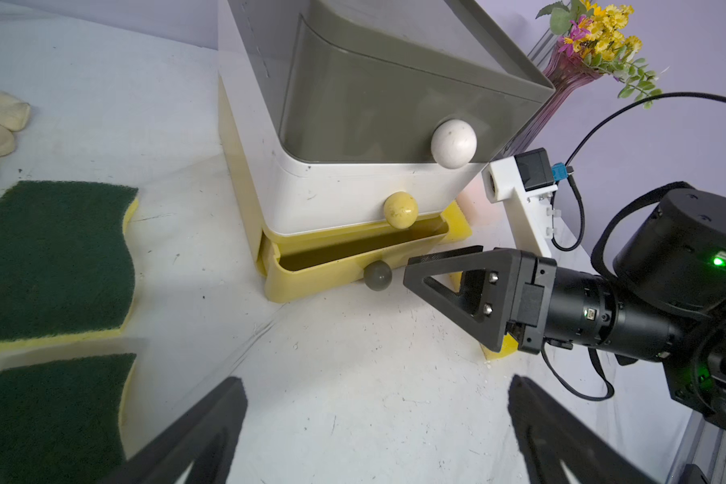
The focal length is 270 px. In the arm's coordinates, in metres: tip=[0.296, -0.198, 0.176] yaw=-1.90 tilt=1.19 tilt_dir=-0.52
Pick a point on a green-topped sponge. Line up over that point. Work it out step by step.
Green-topped sponge: at (65, 257)
Spot straight below the gripper: (291, 434)
Gap right in the image ~ -0.174 m
Gap up in the image ~ 0.085 m
Image right, in the arm's axes = (cos(yaw), sin(yaw)) = (cos(-1.90), sin(-1.90)) = (-0.323, -0.946)
Image up, in the arm's axes = (-sin(yaw), cos(yaw)) = (0.946, -0.323)
Move = gap right * image right + gap up * image up = -0.174 * (-0.323, -0.946) + 0.085 * (0.946, -0.323) = (0.137, 0.137) m
Target = tip + move = (0.296, -0.198) + (0.137, 0.137) = (0.433, -0.061) m
Distance to move = sqrt(0.137**2 + 0.137**2) = 0.194 m
Lined up before moving (within 0.02 m)? 0.194 >= 0.02, so no
